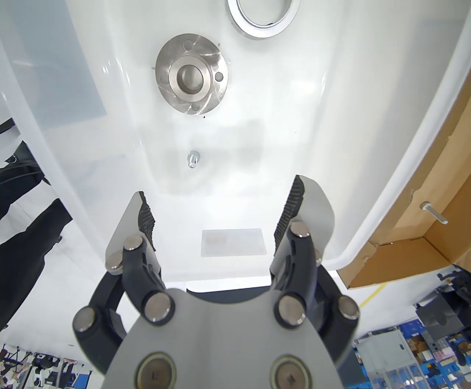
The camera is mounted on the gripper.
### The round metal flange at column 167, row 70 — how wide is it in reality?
0.055m

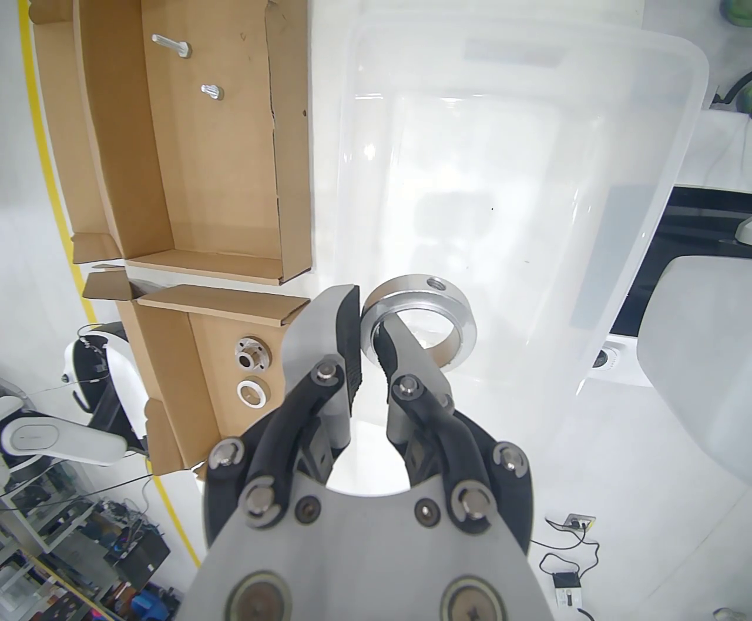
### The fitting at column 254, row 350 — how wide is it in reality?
0.046m

